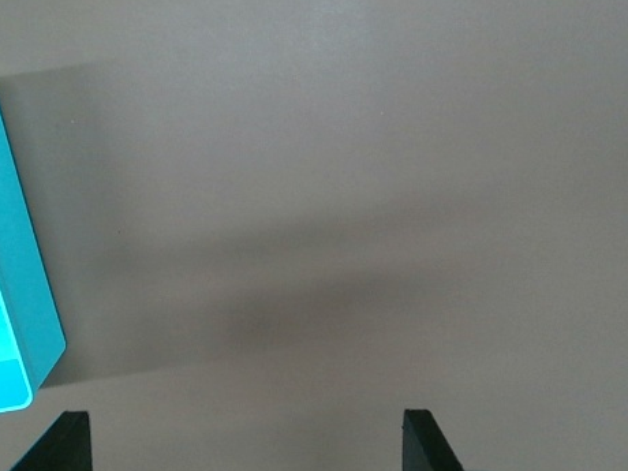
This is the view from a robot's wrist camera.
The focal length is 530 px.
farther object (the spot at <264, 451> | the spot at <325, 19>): the spot at <264, 451>
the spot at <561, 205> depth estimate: 22 in
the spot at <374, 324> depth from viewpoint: 23 in
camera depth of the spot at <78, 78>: 20 in
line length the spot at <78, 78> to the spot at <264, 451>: 18 in
